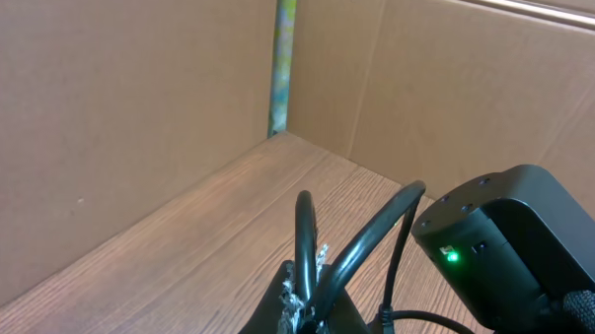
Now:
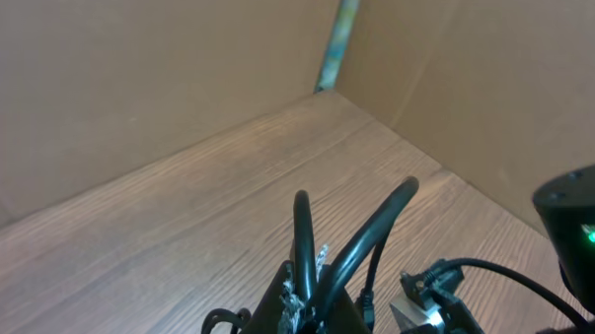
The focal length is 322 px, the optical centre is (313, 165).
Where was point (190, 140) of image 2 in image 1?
[147, 208]
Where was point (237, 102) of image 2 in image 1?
[189, 162]
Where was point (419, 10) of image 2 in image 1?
[347, 47]
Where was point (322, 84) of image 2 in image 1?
[275, 128]
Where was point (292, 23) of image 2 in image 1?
[230, 78]
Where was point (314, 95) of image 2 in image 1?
[268, 139]
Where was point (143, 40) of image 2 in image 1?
[78, 123]
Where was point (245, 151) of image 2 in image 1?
[205, 208]
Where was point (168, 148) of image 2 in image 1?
[124, 221]
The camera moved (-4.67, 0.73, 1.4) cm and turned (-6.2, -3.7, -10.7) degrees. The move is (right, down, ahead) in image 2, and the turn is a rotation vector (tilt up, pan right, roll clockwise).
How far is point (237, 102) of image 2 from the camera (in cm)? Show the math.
In image 1: (189, 162)
Lens distortion: small
Corrected for the turn = (189, 162) rotated by (6.2, 3.7, 10.7) degrees = (217, 107)
Disparity in x = 217 - 237 = -20 px
Pixels from centre = 217 - 313 = -96 px
Depth = (focal length * move right - pixels from centre * move ahead) / disparity = (322 * (-4.67) - (-96) * 1.4) / (-20) = (-1503.74 - (-134.4)) / (-20) = -1369.34 / (-20) = 68.5 cm
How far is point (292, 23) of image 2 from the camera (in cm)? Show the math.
In image 1: (230, 78)
Lens distortion: small
Corrected for the turn = (230, 78) rotated by (6.2, 3.7, 10.7) degrees = (270, 28)
Disparity in x = 270 - 292 = -22 px
Pixels from centre = 270 - 313 = -43 px
Depth = (focal length * move right - pixels from centre * move ahead) / disparity = (322 * (-4.67) - (-43) * 1.4) / (-22) = (-1503.74 - (-60.2)) / (-22) = -1443.54 / (-22) = 65.6 cm
